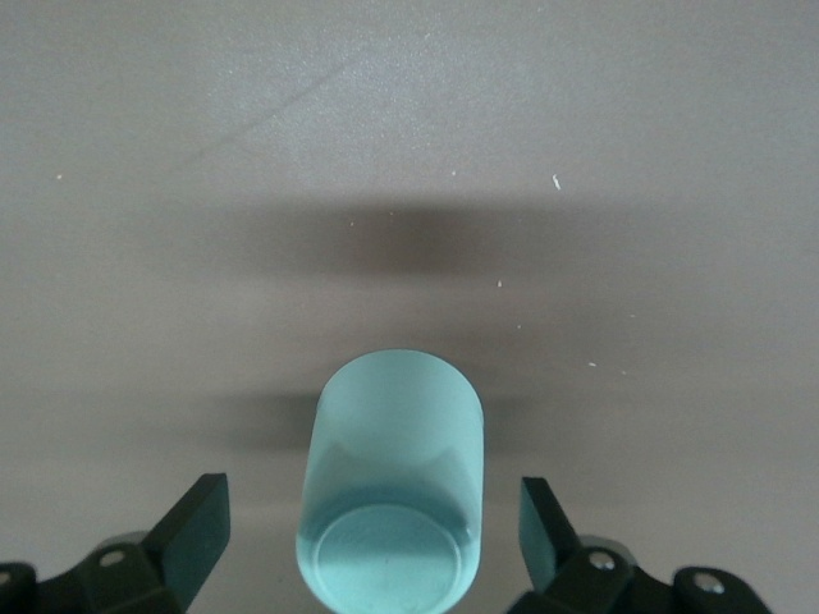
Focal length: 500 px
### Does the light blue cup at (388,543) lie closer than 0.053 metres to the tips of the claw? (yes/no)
yes

